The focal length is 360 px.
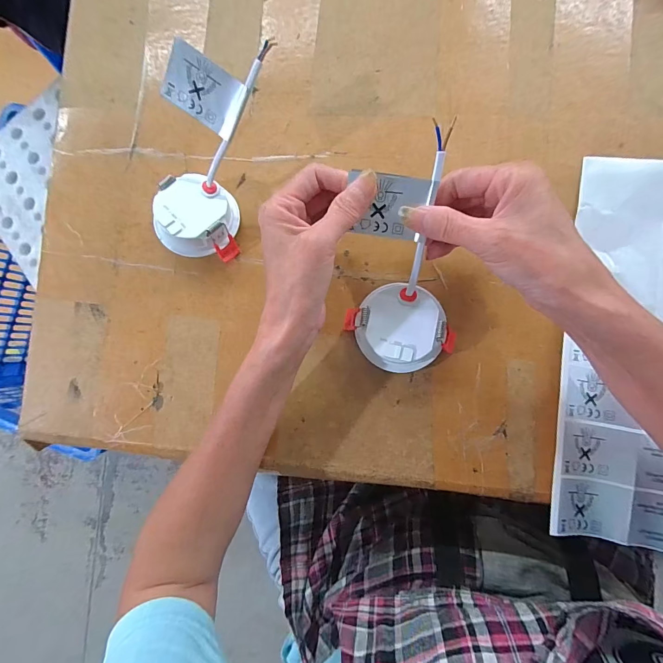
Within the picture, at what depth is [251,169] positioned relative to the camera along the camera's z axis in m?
0.331

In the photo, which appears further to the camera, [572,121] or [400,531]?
[400,531]

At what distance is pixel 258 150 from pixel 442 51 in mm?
181

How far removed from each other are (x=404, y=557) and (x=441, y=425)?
0.151 meters

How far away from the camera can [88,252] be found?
13.40 inches

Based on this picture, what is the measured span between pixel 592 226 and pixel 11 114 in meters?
1.102

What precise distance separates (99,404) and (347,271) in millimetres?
256

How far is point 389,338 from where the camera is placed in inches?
10.96

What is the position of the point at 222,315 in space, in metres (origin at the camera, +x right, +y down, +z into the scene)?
(-0.098, -0.014, 0.327)

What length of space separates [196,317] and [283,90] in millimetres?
221

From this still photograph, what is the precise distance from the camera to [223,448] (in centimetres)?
25.2

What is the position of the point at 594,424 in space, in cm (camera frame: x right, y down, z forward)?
(20.2, 7.2, 28.0)

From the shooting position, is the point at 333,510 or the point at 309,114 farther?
the point at 333,510

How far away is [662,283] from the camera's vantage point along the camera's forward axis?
0.283m

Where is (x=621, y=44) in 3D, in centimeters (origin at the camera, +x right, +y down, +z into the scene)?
(23.7, -23.5, 29.8)

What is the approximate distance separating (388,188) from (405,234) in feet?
0.108

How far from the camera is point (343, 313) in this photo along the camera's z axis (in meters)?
0.310

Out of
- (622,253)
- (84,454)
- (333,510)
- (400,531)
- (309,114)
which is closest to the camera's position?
(622,253)

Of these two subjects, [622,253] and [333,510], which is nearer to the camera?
[622,253]

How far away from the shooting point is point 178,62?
0.839 ft

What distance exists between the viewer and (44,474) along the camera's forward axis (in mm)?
1235

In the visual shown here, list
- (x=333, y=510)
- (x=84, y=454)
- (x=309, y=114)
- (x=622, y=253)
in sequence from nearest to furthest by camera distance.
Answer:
(x=622, y=253), (x=309, y=114), (x=333, y=510), (x=84, y=454)

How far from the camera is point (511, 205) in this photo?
215mm
